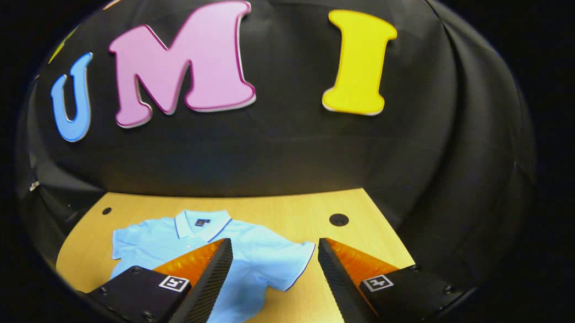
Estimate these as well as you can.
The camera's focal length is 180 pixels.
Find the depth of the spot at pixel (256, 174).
466 millimetres
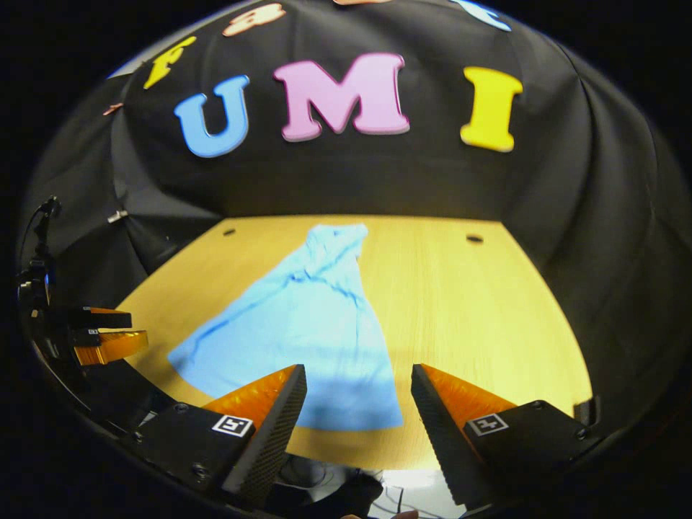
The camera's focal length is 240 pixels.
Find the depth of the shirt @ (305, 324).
361 millimetres
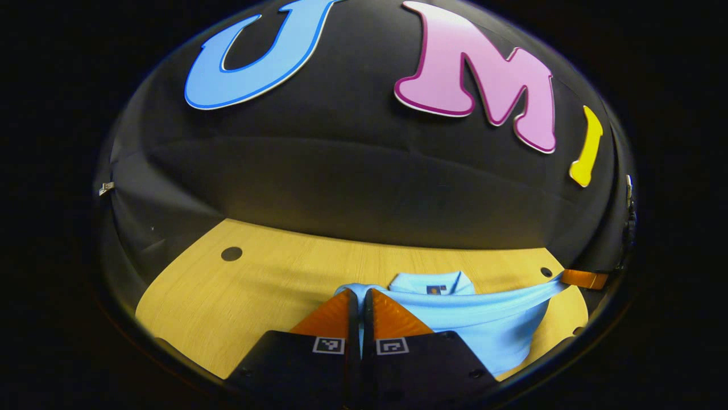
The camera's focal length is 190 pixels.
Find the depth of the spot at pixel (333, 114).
210 millimetres
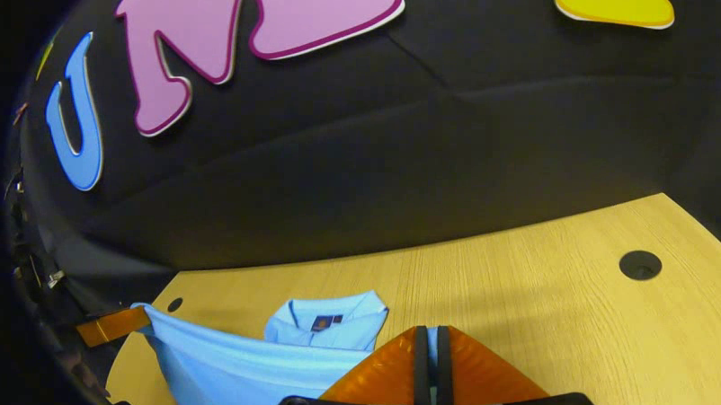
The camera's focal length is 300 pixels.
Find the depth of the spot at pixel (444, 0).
189 millimetres
